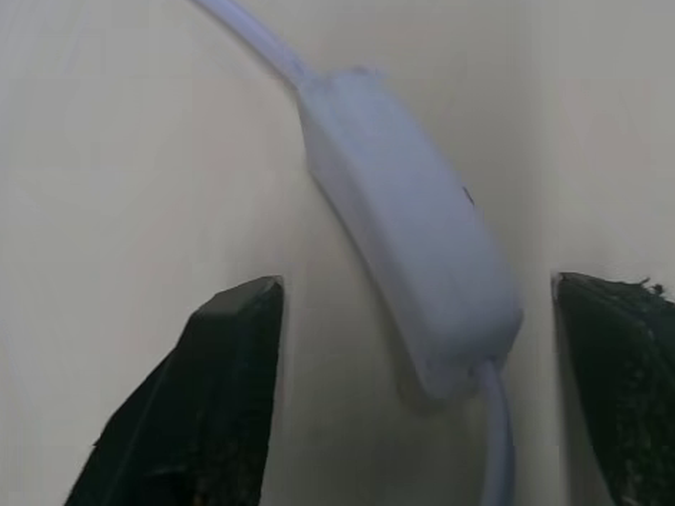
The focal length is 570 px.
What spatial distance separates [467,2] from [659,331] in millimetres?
93

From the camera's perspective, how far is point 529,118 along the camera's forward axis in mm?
116

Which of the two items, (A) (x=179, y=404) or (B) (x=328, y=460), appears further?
(B) (x=328, y=460)

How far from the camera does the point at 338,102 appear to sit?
0.317 ft

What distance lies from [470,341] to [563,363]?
1.10 inches

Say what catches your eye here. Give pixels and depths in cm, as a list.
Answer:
- switch (410,240): 8.4 cm

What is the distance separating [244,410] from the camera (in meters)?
0.077

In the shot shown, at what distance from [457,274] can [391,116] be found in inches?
1.22

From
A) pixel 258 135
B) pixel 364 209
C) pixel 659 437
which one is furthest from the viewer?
pixel 258 135

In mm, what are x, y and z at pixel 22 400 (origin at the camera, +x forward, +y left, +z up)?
(111, 60, -28)

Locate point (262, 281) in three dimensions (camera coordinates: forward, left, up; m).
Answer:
(0.105, 0.013, -0.005)

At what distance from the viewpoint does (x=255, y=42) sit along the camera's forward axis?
129 mm

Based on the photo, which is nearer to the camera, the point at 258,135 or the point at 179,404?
the point at 179,404

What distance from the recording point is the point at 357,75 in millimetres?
100

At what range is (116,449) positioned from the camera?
0.219 feet

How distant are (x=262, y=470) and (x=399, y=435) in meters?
0.023

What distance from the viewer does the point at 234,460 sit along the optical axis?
0.074 metres

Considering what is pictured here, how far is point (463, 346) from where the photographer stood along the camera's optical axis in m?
0.077
